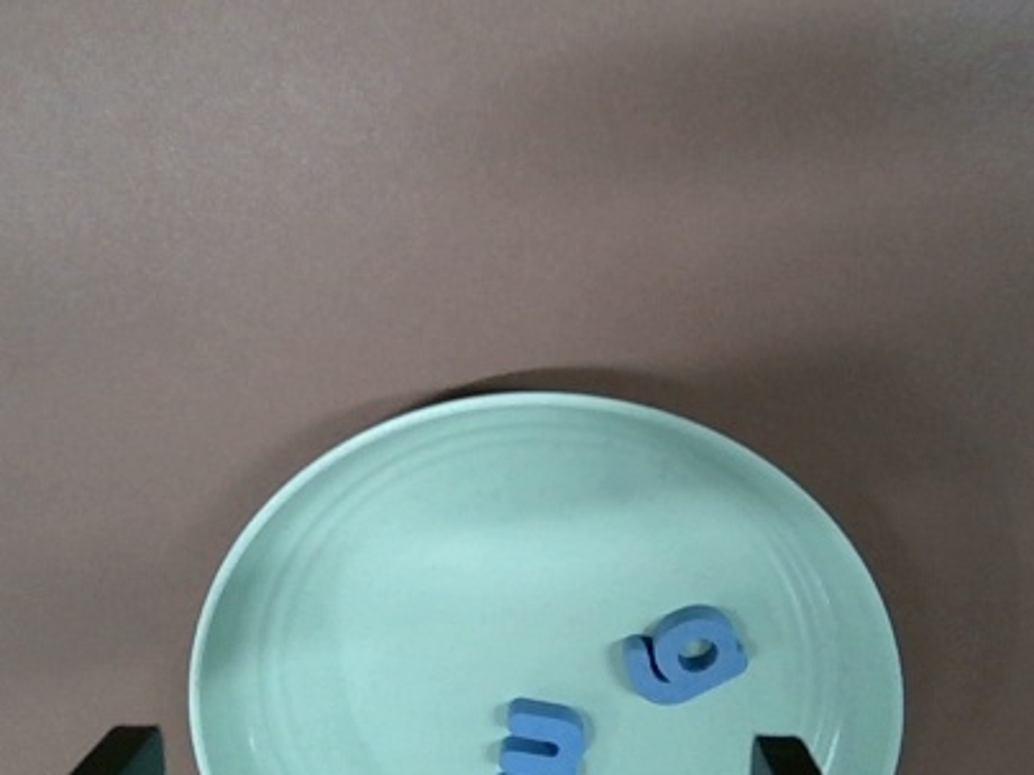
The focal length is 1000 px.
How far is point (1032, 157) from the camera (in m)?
0.26
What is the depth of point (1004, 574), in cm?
28.9
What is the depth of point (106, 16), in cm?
25.3
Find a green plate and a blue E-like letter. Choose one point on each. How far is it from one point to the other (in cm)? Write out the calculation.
Green plate: at (336, 604), depth ≈ 29.4 cm
Blue E-like letter: at (543, 755), depth ≈ 29.9 cm
Gap across the image ≈ 7.7 cm
Depth gap = 29.9 - 29.4 = 0.5 cm
Distance = sqrt(gap across the image^2 + depth gap^2) = sqrt(7.7^2 + 0.5^2) = 7.7 cm
